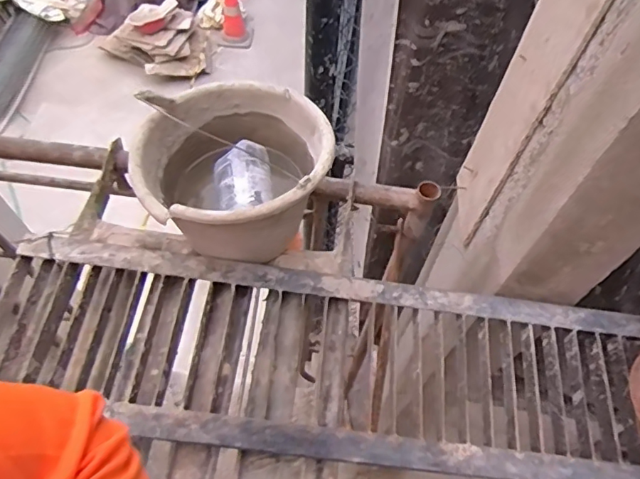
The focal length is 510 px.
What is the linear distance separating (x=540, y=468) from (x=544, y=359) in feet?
0.555

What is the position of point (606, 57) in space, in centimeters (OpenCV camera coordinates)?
(34.9, -22.2, 60.6)

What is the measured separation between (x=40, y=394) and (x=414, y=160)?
1.322 m

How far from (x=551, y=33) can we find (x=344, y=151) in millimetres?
935

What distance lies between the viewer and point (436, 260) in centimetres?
137.5

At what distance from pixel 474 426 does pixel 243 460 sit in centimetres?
32.9

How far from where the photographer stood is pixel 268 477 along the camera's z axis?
69.7 cm

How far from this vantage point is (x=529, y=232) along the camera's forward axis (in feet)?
2.510

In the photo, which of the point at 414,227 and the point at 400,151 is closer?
the point at 414,227

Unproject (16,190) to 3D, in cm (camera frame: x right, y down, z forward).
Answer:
(-91.4, -15.0, 154.6)

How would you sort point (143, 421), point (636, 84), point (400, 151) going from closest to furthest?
point (636, 84), point (143, 421), point (400, 151)

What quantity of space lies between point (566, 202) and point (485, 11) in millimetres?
594

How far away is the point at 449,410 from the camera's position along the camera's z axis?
735 mm

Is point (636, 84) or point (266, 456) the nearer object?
point (636, 84)

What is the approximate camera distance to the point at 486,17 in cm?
106.9

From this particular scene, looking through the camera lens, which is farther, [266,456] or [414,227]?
[414,227]

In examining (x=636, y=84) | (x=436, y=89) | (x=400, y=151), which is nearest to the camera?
(x=636, y=84)

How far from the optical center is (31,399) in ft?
1.035

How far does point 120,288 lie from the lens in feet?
2.647

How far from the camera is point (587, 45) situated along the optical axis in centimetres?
65.1

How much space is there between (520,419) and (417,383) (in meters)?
0.155

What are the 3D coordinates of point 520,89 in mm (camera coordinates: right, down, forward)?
(345, -258, 857)

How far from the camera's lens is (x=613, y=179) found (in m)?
0.603
